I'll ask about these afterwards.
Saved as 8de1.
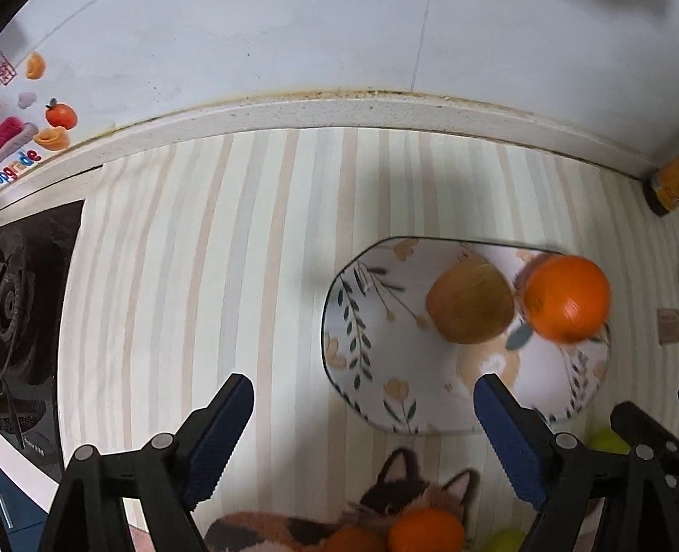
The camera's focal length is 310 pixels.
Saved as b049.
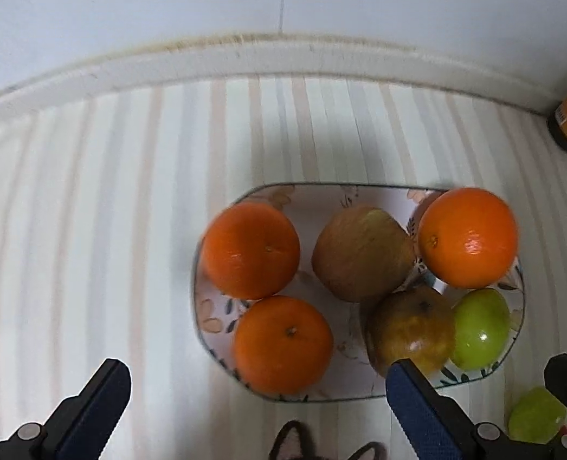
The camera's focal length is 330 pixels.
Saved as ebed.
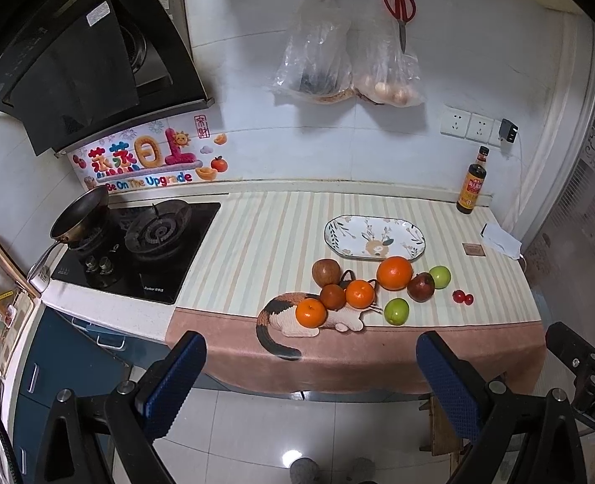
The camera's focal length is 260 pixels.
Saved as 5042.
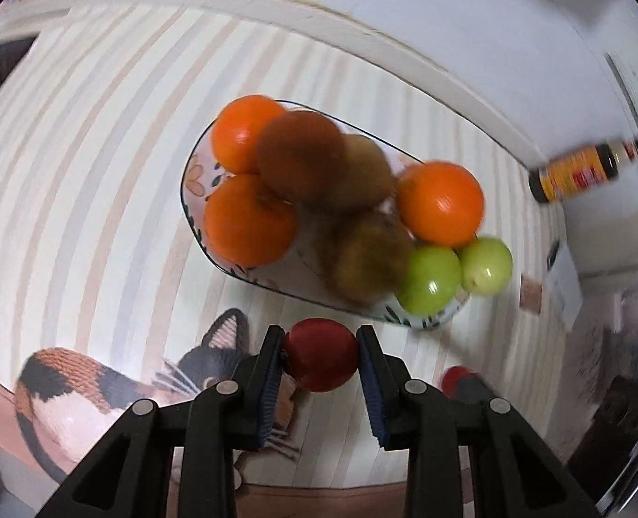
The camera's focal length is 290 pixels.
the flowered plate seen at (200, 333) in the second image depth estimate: 20.5 centimetres.
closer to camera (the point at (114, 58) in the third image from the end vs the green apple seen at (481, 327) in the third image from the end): The green apple seen at (481, 327) in the third image from the end.
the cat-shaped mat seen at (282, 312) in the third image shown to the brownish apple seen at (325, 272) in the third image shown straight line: 13.1 centimetres.
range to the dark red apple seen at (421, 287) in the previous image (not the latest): 50.7 centimetres.
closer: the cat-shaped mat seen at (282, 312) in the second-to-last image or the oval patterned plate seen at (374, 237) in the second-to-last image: The cat-shaped mat.
